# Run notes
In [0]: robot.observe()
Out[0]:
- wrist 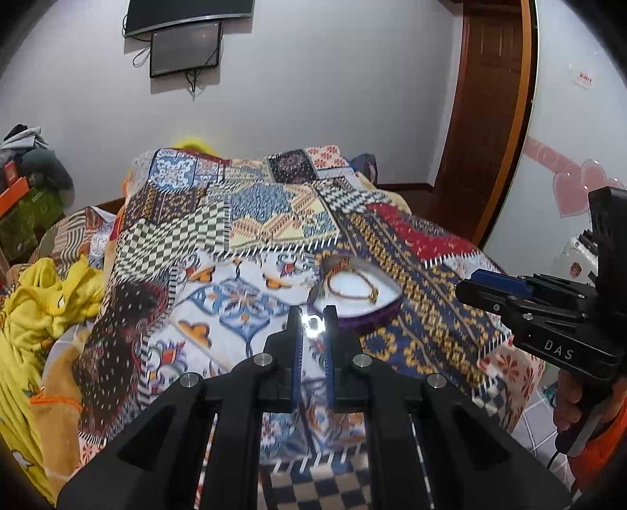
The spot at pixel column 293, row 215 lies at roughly 0.395 meters from the camera.
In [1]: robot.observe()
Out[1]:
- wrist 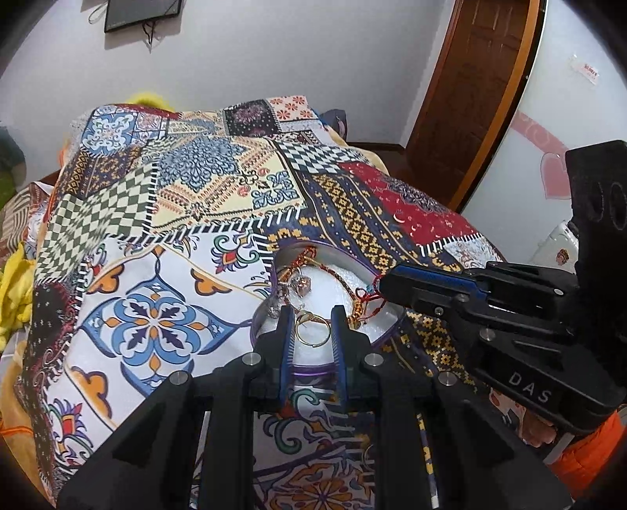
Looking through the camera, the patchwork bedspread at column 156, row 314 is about 0.135 meters away.
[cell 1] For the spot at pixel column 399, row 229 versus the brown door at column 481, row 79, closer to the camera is the spot at pixel column 399, row 229.
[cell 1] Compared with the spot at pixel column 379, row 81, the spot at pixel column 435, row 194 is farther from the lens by 0.317 meters.
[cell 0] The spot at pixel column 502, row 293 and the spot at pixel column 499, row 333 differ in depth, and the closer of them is the spot at pixel column 502, row 293.
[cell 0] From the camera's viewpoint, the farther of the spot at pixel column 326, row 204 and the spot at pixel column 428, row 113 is the spot at pixel column 428, row 113.
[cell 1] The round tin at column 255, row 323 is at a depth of 0.133 meters.
